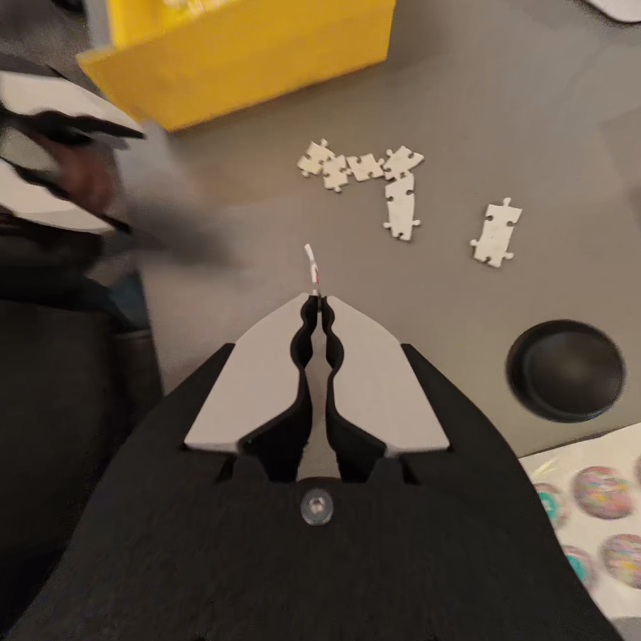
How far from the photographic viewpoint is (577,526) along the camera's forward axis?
0.237 m

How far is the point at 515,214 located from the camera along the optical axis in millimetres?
251

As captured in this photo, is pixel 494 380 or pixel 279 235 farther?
pixel 279 235

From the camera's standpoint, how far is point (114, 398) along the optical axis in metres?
0.340

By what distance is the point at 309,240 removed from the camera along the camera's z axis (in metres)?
0.293

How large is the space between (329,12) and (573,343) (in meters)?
0.348

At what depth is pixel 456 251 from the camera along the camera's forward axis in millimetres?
264

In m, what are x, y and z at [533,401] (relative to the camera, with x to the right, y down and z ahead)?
(0.189, 0.072, 0.239)

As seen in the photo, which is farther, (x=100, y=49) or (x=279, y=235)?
(x=100, y=49)

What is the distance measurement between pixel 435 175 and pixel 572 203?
0.406ft

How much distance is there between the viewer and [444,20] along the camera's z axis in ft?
0.902

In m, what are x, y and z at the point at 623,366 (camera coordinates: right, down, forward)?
(0.252, 0.038, 0.224)

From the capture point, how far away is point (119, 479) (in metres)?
0.056

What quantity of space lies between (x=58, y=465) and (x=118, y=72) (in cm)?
38.1

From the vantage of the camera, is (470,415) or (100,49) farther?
(100,49)

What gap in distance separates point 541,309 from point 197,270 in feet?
1.179

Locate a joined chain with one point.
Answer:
(361,166)

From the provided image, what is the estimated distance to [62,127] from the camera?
196 millimetres
